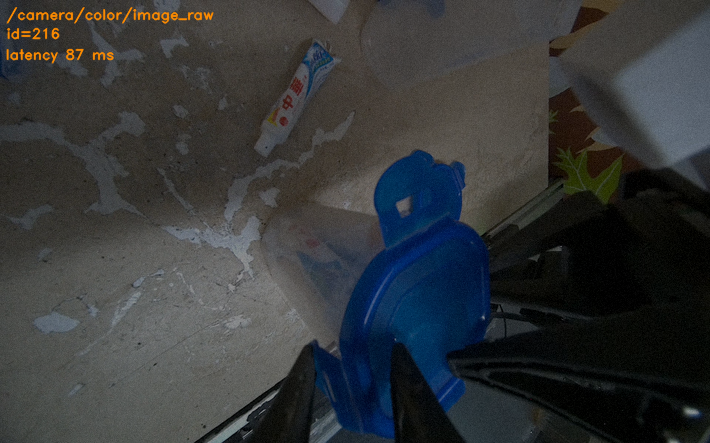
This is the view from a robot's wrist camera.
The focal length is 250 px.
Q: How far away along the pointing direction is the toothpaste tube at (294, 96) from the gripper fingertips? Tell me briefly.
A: It's 0.139 m.
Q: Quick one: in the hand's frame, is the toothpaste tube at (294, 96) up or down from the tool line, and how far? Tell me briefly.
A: You need 0.081 m up.
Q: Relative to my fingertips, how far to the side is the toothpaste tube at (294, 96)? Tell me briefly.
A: That's 0.042 m to the left.
